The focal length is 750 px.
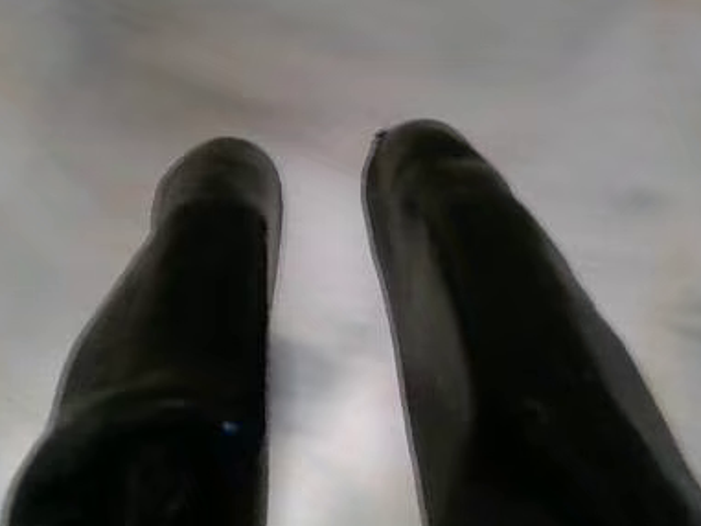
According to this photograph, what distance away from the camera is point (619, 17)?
2.596 feet

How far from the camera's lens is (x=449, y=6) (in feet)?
2.535

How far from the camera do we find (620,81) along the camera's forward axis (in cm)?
79.2

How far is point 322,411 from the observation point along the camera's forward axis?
0.670 metres

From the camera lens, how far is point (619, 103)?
0.792 metres

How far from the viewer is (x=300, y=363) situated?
662 mm
